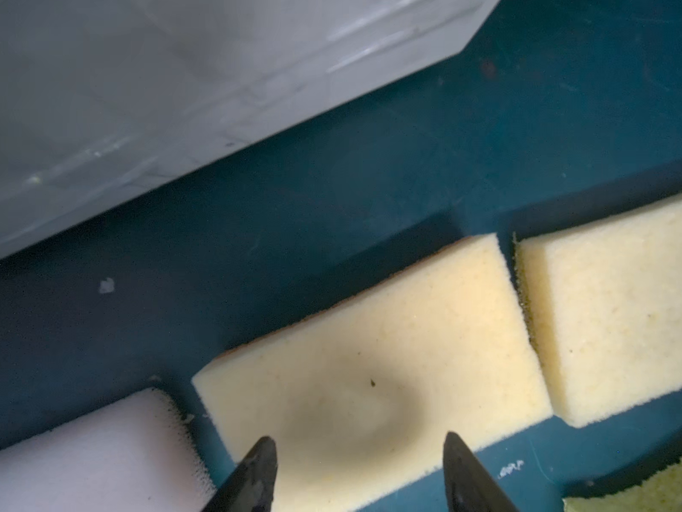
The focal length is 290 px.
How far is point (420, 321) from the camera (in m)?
0.100
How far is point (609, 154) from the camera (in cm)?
11.7
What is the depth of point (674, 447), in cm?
14.0
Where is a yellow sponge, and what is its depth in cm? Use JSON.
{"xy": [374, 346], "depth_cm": 10.0}
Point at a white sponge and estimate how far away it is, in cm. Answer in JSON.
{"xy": [65, 453], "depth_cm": 9.4}
